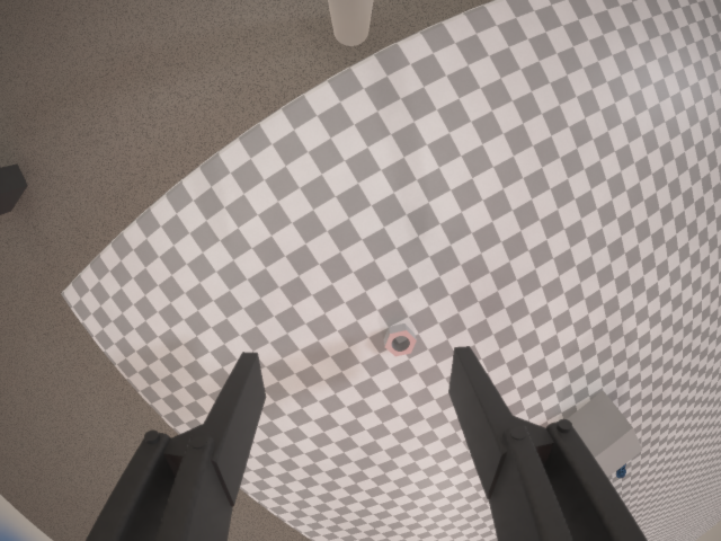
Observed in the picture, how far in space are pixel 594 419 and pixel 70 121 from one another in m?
1.372

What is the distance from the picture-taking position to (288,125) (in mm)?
134

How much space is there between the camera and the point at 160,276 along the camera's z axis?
0.509 feet

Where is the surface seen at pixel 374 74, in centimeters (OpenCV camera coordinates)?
(0.5, -7.6, 12.7)

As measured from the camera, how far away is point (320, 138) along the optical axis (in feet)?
0.446

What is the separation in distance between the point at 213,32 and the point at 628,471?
1176 millimetres

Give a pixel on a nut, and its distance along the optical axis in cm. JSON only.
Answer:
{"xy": [401, 346], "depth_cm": 16.7}

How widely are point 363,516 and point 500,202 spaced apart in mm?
232

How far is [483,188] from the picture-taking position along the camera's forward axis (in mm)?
144

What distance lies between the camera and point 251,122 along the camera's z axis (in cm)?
87.4

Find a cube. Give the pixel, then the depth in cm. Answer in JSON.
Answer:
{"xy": [606, 433], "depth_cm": 16.5}

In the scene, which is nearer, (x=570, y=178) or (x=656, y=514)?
(x=570, y=178)

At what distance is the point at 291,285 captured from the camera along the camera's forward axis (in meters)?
0.158

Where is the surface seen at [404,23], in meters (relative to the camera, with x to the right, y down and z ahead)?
(0.115, -0.641, 0.787)

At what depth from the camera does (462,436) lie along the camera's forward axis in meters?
0.195

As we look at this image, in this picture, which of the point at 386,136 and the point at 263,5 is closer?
the point at 386,136

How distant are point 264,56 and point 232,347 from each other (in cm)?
89.5

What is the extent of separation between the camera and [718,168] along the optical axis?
0.137m

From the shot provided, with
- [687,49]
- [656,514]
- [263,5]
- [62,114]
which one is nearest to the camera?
[687,49]
